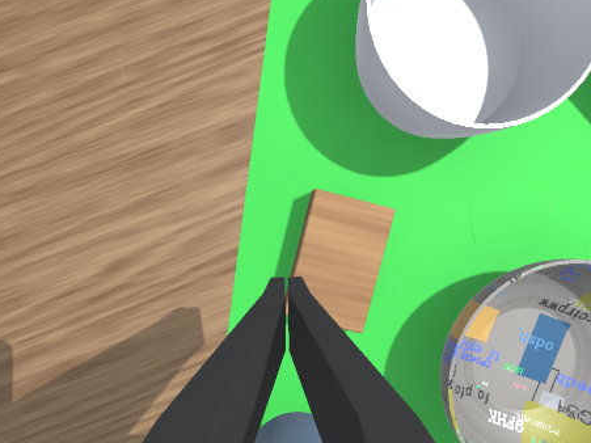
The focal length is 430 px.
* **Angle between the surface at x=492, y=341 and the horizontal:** 0 deg
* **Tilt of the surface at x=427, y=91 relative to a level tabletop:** 0 deg
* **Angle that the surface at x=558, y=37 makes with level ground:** 82 deg
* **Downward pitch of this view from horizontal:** 86 deg
